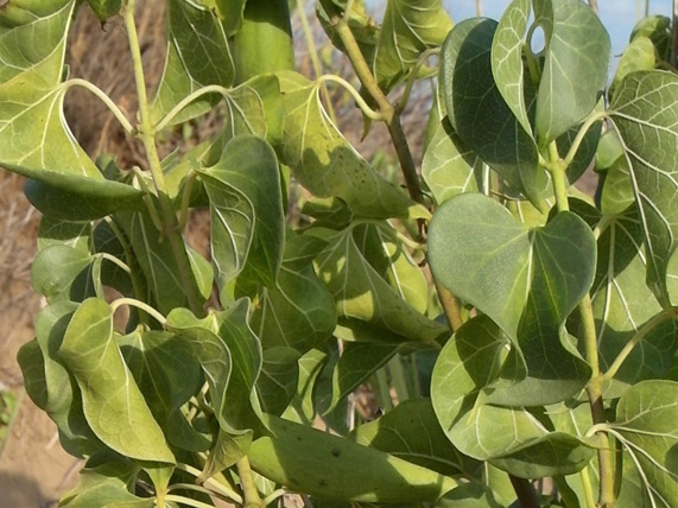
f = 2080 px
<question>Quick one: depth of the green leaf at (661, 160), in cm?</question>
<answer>57.4 cm</answer>
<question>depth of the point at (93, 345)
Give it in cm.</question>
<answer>57.8 cm</answer>
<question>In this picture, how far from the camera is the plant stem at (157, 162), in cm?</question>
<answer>60.7 cm</answer>
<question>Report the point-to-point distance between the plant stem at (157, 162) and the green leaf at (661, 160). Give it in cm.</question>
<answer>14.5 cm</answer>
